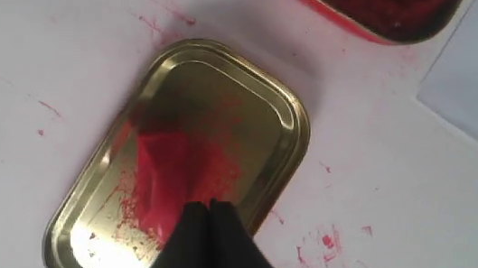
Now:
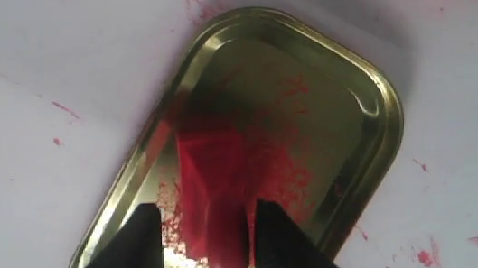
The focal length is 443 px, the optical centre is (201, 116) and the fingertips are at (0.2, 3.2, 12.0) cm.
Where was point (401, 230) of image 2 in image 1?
[309, 218]
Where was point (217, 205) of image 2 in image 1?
[166, 189]
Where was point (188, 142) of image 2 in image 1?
[146, 139]
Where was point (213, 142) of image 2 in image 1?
[166, 140]
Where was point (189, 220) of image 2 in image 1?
[142, 200]
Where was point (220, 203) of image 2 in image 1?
[169, 188]
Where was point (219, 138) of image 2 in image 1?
[168, 135]
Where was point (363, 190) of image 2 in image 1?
[279, 184]
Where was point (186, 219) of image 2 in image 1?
[140, 200]
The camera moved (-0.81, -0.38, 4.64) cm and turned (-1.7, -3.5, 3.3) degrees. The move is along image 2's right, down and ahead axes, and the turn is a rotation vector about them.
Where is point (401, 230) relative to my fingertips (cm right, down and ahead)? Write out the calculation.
In image 1: (309, 218)
Lens distortion: small
Without the rotation = (309, 218) rotated by (1.7, 3.5, -3.3) degrees = (343, 199)
Shift in x = 343 − 401 = -58 px
Pixels from centre = 343 − 201 = 142 px
Depth = (focal length × move right − pixels from centre × move ahead) ÷ shift = (443 × (-0.81) − 142 × 4.64) ÷ (-58) = (-358.83 − 658.88) ÷ (-58) = -1017.71 ÷ (-58) = 17.5 cm
Right of the camera = (x − centre x) × depth ÷ focal length = (401 − 201) × 17.5 ÷ 443 = 7.9 cm
Down from the camera = (y − centre y) × depth ÷ focal length = (230 − 116) × 17.5 ÷ 443 = 4.5 cm
Offset = (right, down, depth) − fingertips = (7.9, 4.5, 17.5) − (0.2, 3.2, 12.0) = (7.7, 1.3, 5.5) cm
Between the fingers? no
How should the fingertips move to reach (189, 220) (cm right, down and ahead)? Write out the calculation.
In image 1: (142, 200)
Lens distortion: small
Without the rotation = (142, 200) rotated by (1.7, 3.5, -3.3) degrees = (174, 188)
Shift in y = 188 − 220 = -32 px
Pixels from centre = 188 − 116 = 72 px
Depth = (focal length × move down − pixels from centre × move ahead) ÷ shift = (443 × (-0.38) − 72 × 4.64) ÷ (-32) = (-168.34 − 334.08) ÷ (-32) = -502.42 ÷ (-32) = 15.7 cm
Right of the camera = (x − centre x) × depth ÷ focal length = (189 − 201) × 15.7 ÷ 443 = -0.4 cm
Down from the camera = (y − centre y) × depth ÷ focal length = (220 − 116) × 15.7 ÷ 443 = 3.7 cm
Offset = (right, down, depth) − fingertips = (-0.4, 3.7, 15.7) − (0.2, 3.2, 12.0) = (-0.6, 0.5, 3.7) cm
Between the fingers? no
